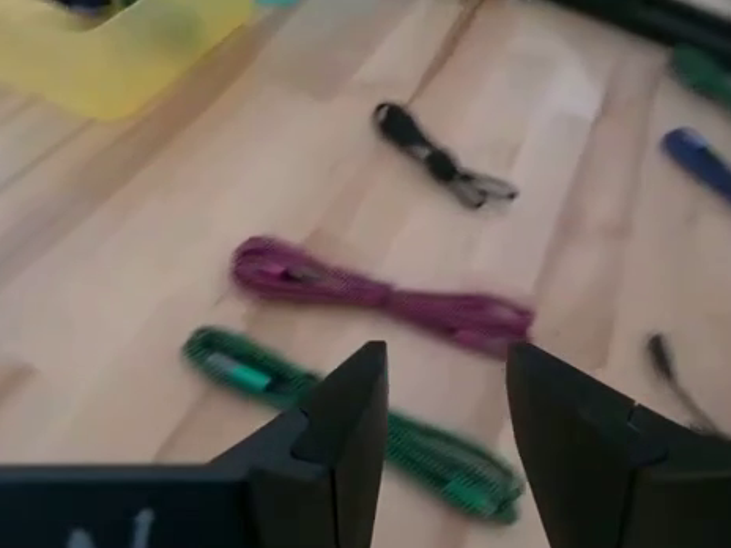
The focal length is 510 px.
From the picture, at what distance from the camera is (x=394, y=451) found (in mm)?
233

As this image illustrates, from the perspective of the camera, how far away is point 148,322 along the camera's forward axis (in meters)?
0.263

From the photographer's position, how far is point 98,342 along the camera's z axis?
10.03 inches

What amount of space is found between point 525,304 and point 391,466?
4.88 inches

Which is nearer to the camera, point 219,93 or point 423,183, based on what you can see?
point 423,183

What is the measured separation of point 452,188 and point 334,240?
9.1 cm

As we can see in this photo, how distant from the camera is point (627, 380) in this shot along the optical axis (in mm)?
274

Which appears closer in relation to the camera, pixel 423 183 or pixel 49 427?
pixel 49 427

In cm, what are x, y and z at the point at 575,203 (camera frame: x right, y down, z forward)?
(14.7, -4.9, 34.6)

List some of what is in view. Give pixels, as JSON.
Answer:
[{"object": "green cable", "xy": [432, 448]}, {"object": "magenta cable", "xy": [386, 298]}]

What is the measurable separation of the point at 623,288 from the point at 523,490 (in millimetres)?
148

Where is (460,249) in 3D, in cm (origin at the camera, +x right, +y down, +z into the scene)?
(5.9, -1.5, 31.2)

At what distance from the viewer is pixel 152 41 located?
322mm

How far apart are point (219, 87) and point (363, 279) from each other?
0.190m

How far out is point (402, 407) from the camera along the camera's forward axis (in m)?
0.253

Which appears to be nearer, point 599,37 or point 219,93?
point 219,93

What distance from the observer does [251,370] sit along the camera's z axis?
24.1 cm

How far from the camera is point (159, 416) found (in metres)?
0.238
